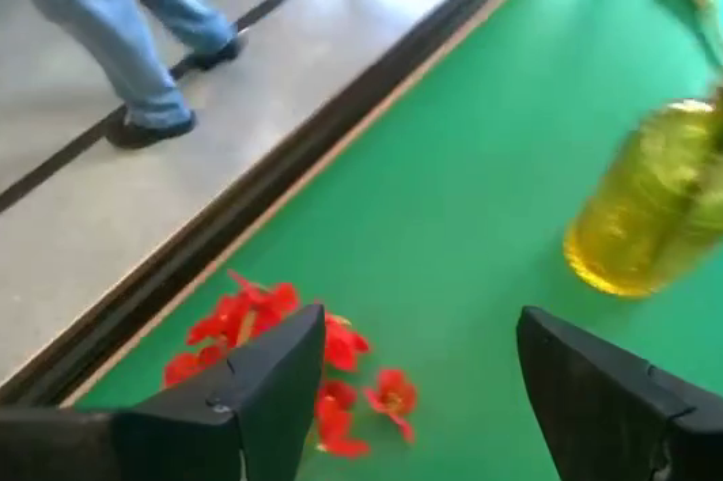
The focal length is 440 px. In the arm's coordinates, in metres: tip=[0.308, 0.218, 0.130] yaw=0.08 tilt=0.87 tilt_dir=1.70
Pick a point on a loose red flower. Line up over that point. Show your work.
Loose red flower: pixel (392, 394)
Going straight down, the gripper lands at: (418, 419)
Offset right in the image: about -0.014 m
Offset up in the image: about 0.012 m
Image right, in the arm's axes = (cos(yaw), sin(yaw)) = (cos(0.08), sin(0.08)) = (0.997, 0.080)
Image up, in the arm's axes = (-sin(yaw), cos(yaw)) = (-0.080, 0.997)
Move = offset right * image right + offset up * image up = -0.014 * (0.997, 0.080) + 0.012 * (-0.080, 0.997) = (-0.015, 0.011) m
New position = tip + move = (0.308, 0.218) + (-0.015, 0.011) = (0.293, 0.229) m
Length of the move = sqrt((-0.015)^2 + 0.011^2) = 0.019 m
Lined up before moving (within 0.02 m)? 0.019 < 0.02, so yes
